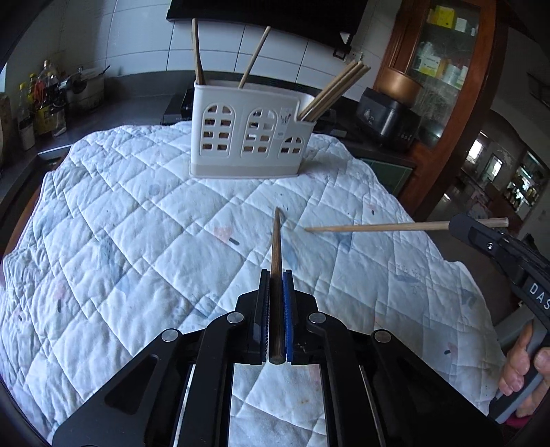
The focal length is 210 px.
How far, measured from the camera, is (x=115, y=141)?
1.103 feet

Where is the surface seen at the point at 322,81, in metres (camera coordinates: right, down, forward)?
(0.247, -0.778, 0.968)

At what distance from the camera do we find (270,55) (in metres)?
0.794

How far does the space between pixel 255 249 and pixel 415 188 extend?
104.7 cm

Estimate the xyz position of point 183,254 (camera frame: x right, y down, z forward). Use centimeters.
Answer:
(-9.9, 3.4, 20.6)

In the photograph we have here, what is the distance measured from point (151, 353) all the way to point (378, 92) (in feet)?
3.610

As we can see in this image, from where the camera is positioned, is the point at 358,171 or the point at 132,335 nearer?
the point at 132,335

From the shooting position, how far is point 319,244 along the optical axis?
268 mm

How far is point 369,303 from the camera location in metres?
0.217

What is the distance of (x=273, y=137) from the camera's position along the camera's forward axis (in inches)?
11.80

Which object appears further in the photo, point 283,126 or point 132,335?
point 283,126

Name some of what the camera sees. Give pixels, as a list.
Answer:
- pale chopstick (374,227)
- dark chopstick (276,248)

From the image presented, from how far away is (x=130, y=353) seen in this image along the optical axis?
0.119 meters

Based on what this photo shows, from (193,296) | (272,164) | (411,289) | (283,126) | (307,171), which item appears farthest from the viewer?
(307,171)

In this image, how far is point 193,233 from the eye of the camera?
0.753 ft

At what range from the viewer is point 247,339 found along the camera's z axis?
0.072 m

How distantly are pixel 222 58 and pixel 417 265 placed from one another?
1062 millimetres

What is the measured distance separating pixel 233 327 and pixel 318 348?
0.109 feet
